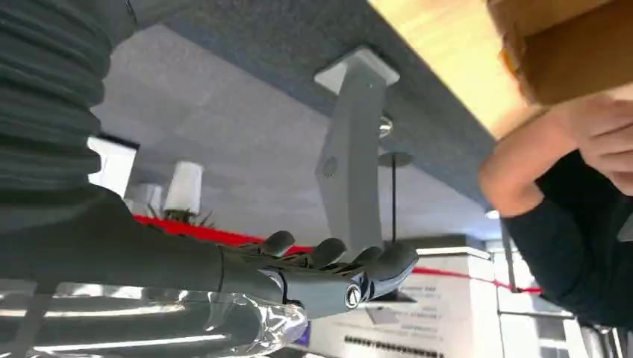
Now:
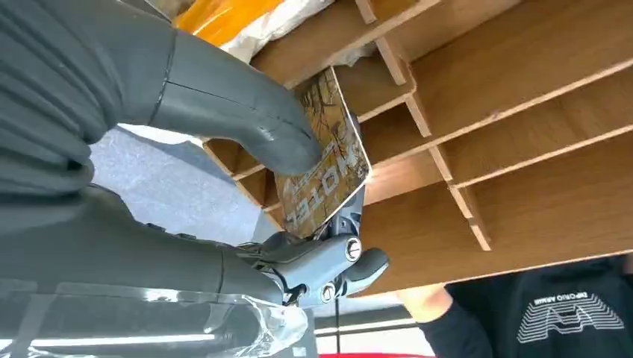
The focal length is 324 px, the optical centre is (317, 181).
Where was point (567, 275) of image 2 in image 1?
out of view
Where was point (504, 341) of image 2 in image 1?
[600, 241]
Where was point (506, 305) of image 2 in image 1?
[609, 206]
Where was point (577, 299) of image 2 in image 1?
out of view
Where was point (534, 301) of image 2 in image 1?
out of view
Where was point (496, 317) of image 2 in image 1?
[595, 218]
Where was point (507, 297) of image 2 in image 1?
[612, 198]
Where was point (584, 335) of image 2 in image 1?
out of view
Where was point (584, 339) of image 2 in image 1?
out of view
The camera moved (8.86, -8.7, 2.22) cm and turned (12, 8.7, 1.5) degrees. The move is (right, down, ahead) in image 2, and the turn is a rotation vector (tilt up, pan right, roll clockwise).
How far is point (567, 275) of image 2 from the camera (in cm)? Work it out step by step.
Same point in image 1: out of view, so can't triangulate
Depth by eye ≈ 68.6 cm
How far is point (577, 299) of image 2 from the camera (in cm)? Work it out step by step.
Same point in image 1: out of view, so can't triangulate
Depth by eye ≈ 66.7 cm
